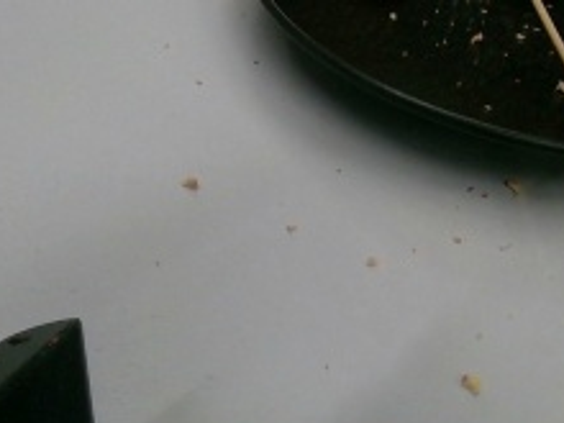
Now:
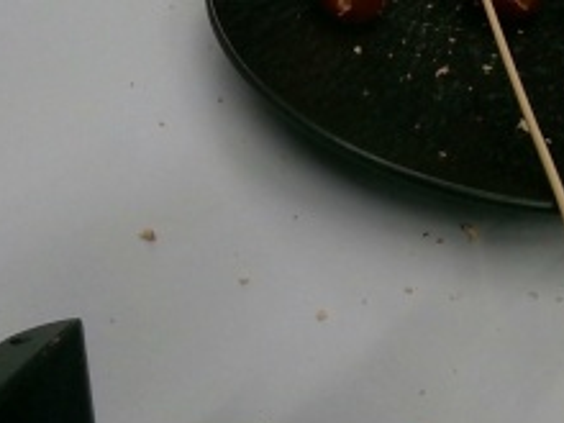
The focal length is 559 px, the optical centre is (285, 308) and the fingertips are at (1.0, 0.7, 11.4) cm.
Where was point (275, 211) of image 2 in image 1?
[318, 164]
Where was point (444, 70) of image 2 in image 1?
[479, 37]
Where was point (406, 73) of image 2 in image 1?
[441, 39]
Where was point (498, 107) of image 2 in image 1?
[535, 71]
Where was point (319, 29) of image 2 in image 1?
out of view
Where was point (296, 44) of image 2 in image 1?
[333, 7]
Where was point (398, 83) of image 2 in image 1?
[435, 47]
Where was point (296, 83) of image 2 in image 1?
[336, 40]
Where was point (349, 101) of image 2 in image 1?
[390, 59]
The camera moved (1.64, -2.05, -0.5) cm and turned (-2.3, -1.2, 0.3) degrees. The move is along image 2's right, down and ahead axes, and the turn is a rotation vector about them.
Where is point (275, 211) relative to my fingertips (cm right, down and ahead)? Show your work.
Same point in image 1: (318, 164)
Lens distortion: small
Without the rotation = (318, 164) rotated by (2.3, 1.2, -0.3) degrees = (329, 139)
Parallax in y = 139 − 211 = -72 px
Pixels from centre = 139 − 308 = -169 px
Depth = (focal length × move down − pixels from centre × move ahead) ÷ parallax = (559 × (-2.05) − (-169) × (-0.5)) ÷ (-72) = (-1145.95 − 84.5) ÷ (-72) = -1230.45 ÷ (-72) = 17.1 cm
Right of the camera = (x − centre x) × depth ÷ focal length = (275 − 285) × 17.1 ÷ 559 = -0.3 cm
Down from the camera = (y − centre y) × depth ÷ focal length = (211 − 308) × 17.1 ÷ 559 = -3.0 cm
Offset = (right, down, depth) − fingertips = (-0.3, -3.0, 17.1) − (1.0, 0.7, 11.4) = (-1.3, -3.7, 5.7) cm
Is that point where the fingertips would close? no
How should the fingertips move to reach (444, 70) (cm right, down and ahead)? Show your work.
Same point in image 1: (479, 37)
Lens distortion: small
Without the rotation = (479, 37) rotated by (2.3, 1.2, -0.3) degrees = (495, 5)
Parallax in y = 5 − 70 = -65 px
Pixels from centre = 5 − 308 = -303 px
Depth = (focal length × move down − pixels from centre × move ahead) ÷ parallax = (559 × (-2.05) − (-303) × (-0.5)) ÷ (-65) = (-1145.95 − 151.5) ÷ (-65) = -1297.45 ÷ (-65) = 20.0 cm
Right of the camera = (x − centre x) × depth ÷ focal length = (444 − 285) × 20.0 ÷ 559 = 5.7 cm
Down from the camera = (y − centre y) × depth ÷ focal length = (70 − 308) × 20.0 ÷ 559 = -8.5 cm
Offset = (right, down, depth) − fingertips = (5.7, -8.5, 20.0) − (1.0, 0.7, 11.4) = (4.7, -9.2, 8.6) cm
Is that point where the fingertips would close? no
